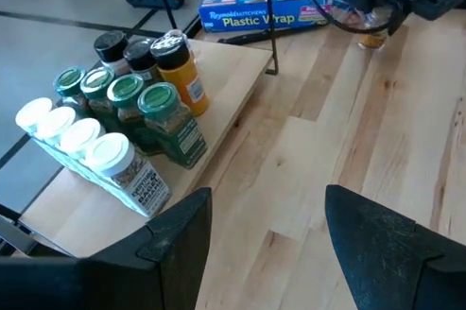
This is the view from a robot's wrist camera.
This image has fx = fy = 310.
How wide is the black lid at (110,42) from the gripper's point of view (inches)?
1.7 in
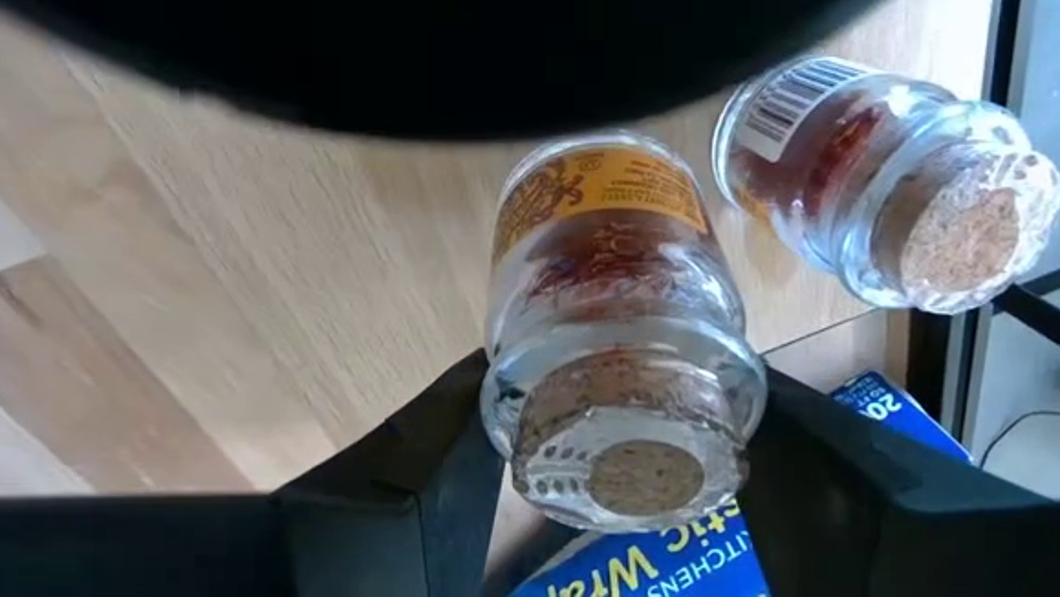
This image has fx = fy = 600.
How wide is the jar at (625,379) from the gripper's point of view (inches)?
1.4 in
